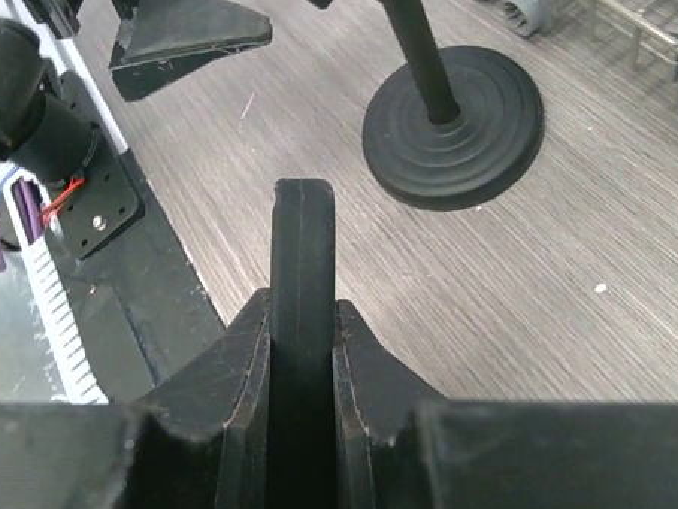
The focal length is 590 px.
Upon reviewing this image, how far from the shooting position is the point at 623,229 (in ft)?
1.034

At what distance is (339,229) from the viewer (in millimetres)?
378

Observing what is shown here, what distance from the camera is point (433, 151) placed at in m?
0.354

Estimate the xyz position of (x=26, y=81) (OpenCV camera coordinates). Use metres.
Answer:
(-0.216, -0.119, 0.389)

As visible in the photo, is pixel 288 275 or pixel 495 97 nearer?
pixel 288 275

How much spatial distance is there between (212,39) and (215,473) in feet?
0.765

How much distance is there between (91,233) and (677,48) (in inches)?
15.67

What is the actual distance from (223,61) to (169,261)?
173 millimetres

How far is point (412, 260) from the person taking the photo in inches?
13.88

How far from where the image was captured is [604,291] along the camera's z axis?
1.010ft

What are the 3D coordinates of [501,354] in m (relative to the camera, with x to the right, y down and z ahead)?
(0.086, 0.053, 0.316)

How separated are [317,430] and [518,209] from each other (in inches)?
10.42

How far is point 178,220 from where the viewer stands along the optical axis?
0.431 meters

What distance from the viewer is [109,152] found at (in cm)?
47.1

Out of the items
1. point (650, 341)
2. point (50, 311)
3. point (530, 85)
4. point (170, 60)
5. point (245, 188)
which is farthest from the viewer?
point (50, 311)

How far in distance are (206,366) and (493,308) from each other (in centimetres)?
25.6

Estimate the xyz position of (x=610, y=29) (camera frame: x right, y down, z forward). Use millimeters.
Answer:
(165, -137, 356)

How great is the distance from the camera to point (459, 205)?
0.351 m

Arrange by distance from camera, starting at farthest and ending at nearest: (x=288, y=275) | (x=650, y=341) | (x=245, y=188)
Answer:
(x=245, y=188) > (x=650, y=341) > (x=288, y=275)

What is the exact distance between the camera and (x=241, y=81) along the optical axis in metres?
0.456

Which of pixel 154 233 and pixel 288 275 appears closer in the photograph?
pixel 288 275

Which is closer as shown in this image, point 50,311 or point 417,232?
point 417,232

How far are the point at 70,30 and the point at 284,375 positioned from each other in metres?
0.214
